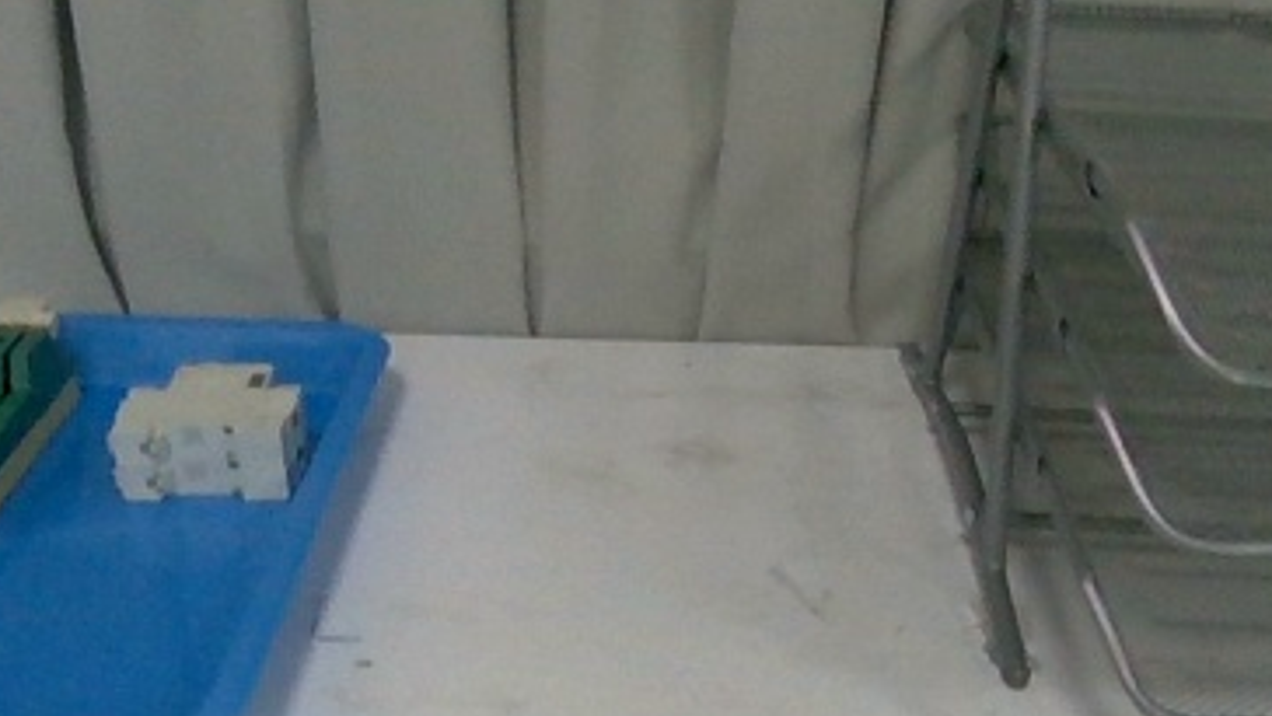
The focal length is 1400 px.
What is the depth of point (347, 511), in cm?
60.9
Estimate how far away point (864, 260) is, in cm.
72.4
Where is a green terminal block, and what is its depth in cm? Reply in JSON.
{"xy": [8, 385], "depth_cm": 62.5}
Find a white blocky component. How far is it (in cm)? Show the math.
Position in the image: (218, 427)
Endpoints: (110, 431), (302, 431)
Size in pixels = 302 − 110 = 192 px
Physical size ≈ 8.0 cm
Depth = focal length × physical size ÷ size in pixels = 1400 × 8.0 ÷ 192 = 58.3 cm
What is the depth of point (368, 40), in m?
0.652
